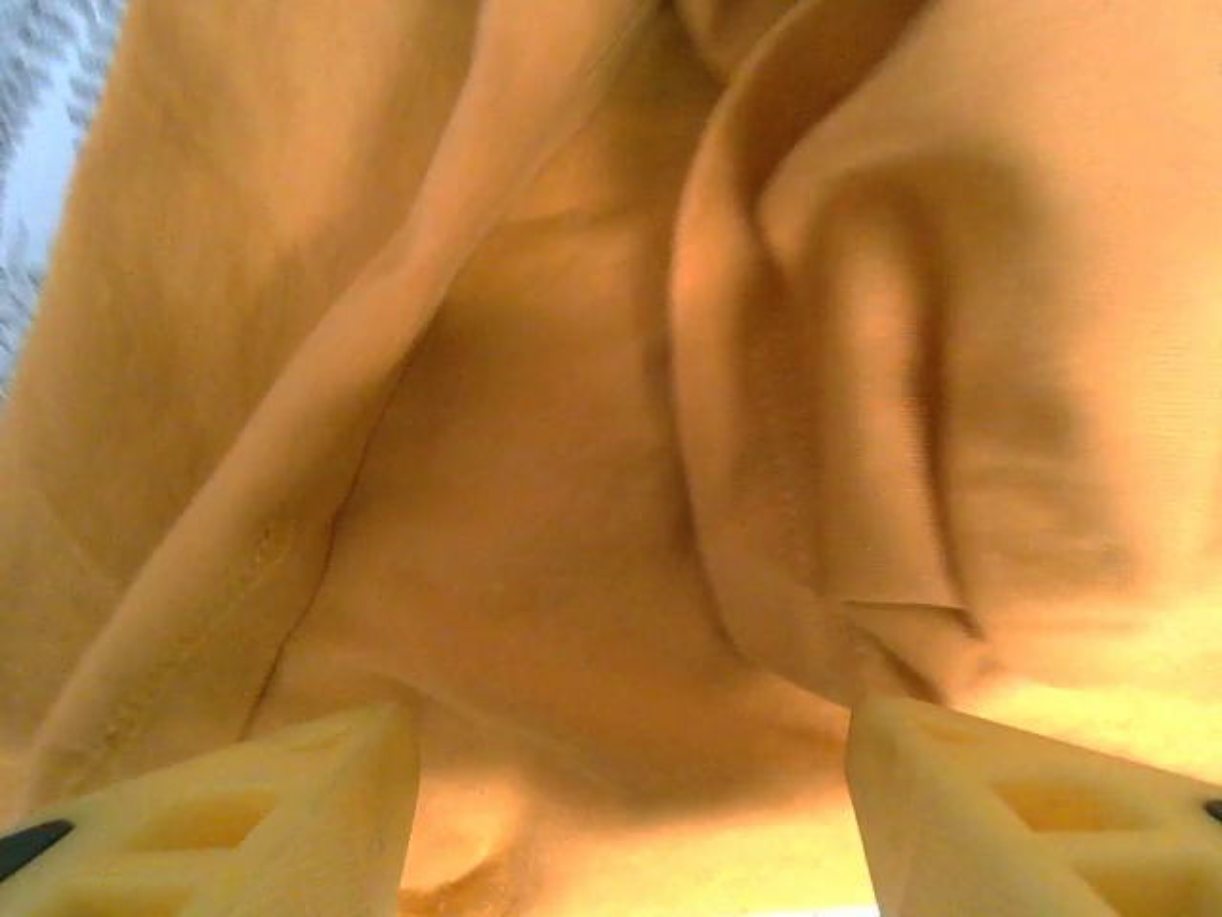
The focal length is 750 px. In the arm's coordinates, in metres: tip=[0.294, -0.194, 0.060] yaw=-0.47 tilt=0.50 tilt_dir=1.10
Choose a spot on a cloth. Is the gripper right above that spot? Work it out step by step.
Cloth: at (625, 386)
Spot straight below the gripper: (630, 676)
Error right in the picture ~ 0.000 m
Error up in the picture ~ 0.048 m
Picture right, in the arm's axes = (cos(yaw), sin(yaw)) = (cos(-0.47), sin(-0.47)) = (0.892, -0.453)
Picture up, in the arm's axes = (-sin(yaw), cos(yaw)) = (0.453, 0.892)
Move = error right * picture right + error up * picture up = 0.000 * (0.892, -0.453) + 0.048 * (0.453, 0.892) = (0.022, 0.043) m
New position = tip + move = (0.294, -0.194) + (0.022, 0.043) = (0.316, -0.151) m
Distance to move = sqrt(0.022**2 + 0.043**2) = 0.048 m
Lined up (within 0.02 m)? 0.048 >= 0.02, so no
